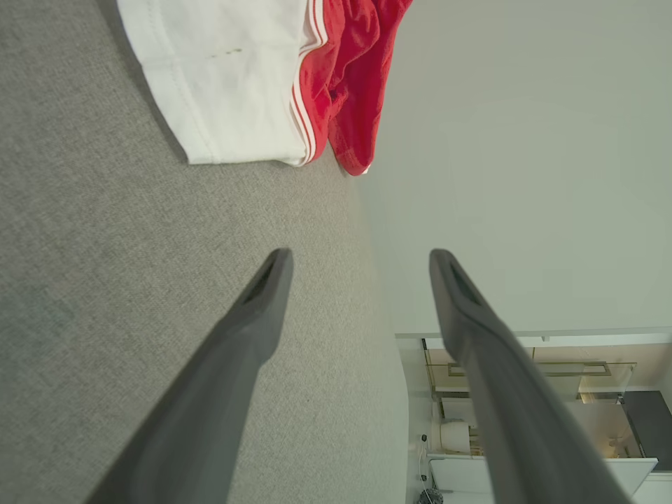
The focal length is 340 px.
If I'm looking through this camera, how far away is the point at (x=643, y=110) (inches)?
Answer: Its depth is about 22.7 in.
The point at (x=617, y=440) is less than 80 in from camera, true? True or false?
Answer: False.
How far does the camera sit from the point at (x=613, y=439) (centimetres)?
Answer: I'd estimate 321.0 cm.
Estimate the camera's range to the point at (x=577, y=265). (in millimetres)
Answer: Somewhere near 789 mm.
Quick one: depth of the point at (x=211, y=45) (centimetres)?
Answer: The depth is 15.4 cm.
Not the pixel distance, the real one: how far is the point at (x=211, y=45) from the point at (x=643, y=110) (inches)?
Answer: Just about 30.2 in.
